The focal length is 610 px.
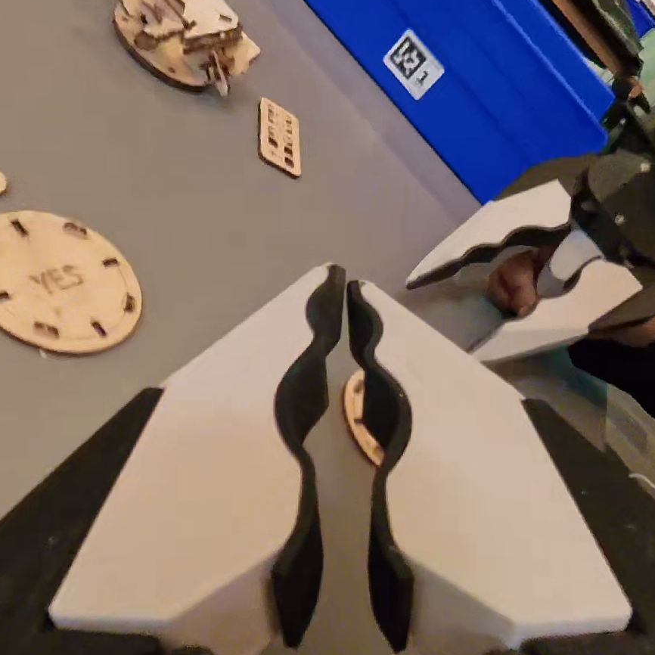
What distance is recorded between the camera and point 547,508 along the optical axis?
0.247 ft

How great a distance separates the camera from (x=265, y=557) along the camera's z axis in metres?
0.070

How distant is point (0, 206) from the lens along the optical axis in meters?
0.202

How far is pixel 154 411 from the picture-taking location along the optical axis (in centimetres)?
9.4

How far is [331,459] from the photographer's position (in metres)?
0.233

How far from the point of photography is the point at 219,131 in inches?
12.06

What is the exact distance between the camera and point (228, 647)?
0.068m
